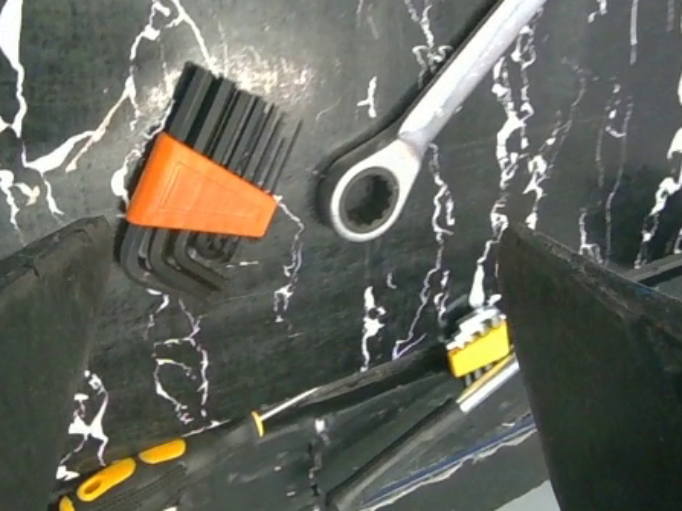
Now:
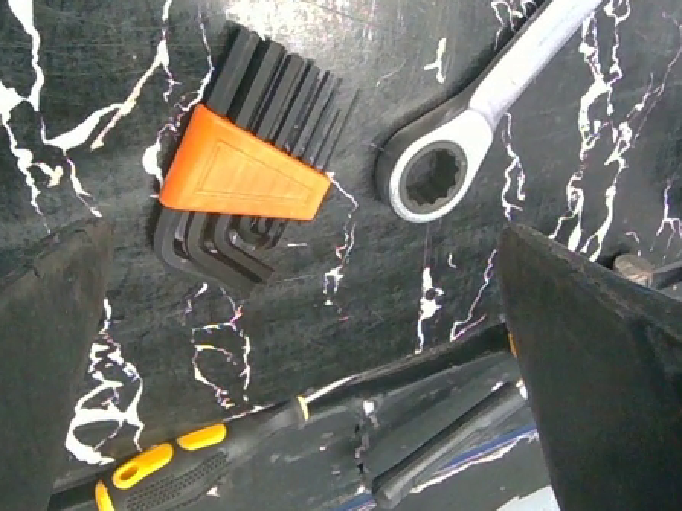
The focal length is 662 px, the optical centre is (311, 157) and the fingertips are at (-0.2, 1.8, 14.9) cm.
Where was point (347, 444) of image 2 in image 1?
[300, 464]
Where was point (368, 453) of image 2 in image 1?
[321, 473]
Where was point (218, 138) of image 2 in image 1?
[179, 161]
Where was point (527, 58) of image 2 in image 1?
[447, 95]
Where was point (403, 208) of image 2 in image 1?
[344, 228]
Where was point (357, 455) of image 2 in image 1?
[311, 475]
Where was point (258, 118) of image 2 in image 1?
[213, 145]
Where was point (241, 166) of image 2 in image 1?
[199, 186]
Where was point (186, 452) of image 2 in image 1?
[148, 465]
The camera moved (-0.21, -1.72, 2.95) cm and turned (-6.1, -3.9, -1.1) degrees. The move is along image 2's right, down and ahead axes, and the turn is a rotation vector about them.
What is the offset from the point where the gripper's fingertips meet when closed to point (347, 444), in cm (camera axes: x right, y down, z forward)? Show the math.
In image 1: (300, 464)
Lens distortion: small
With the camera's turn undone = (300, 464) rotated by (6.1, 3.9, 1.1) degrees = (340, 382)
Shift in y = 382 − 444 = -62 px
Pixels from centre = 382 − 157 = 225 px
Depth = (focal length × move down − pixels from centre × move ahead) ÷ shift = (662 × (-1.72) − 225 × 2.95) ÷ (-62) = (-1138.64 − 663.75) ÷ (-62) = -1802.39 ÷ (-62) = 29.1 cm
Right of the camera = (x − centre x) × depth ÷ focal length = (347 − 311) × 29.1 ÷ 662 = 1.6 cm
Down from the camera = (y − centre y) × depth ÷ focal length = (444 − 157) × 29.1 ÷ 662 = 12.6 cm
From the fingertips = (right, down, depth) − fingertips = (1.6, 12.6, 29.1) − (-0.2, 1.8, 14.9) = (1.8, 10.8, 14.2) cm
Would the fingertips close on that exact spot? no
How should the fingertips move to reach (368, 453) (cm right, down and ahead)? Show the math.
In image 1: (321, 473)
Lens distortion: small
With the camera's turn undone = (321, 473) rotated by (6.1, 3.9, 1.1) degrees = (360, 392)
Shift in y = 392 − 453 = -61 px
Pixels from centre = 392 − 157 = 235 px
Depth = (focal length × move down − pixels from centre × move ahead) ÷ shift = (662 × (-1.72) − 235 × 2.95) ÷ (-61) = (-1138.64 − 693.25) ÷ (-61) = -1831.89 ÷ (-61) = 30.0 cm
Right of the camera = (x − centre x) × depth ÷ focal length = (368 − 311) × 30.0 ÷ 662 = 2.6 cm
Down from the camera = (y − centre y) × depth ÷ focal length = (453 − 157) × 30.0 ÷ 662 = 13.4 cm
From the fingertips = (right, down, depth) − fingertips = (2.6, 13.4, 30.0) − (-0.2, 1.8, 14.9) = (2.8, 11.6, 15.1) cm
Would the fingertips close on that exact spot? no
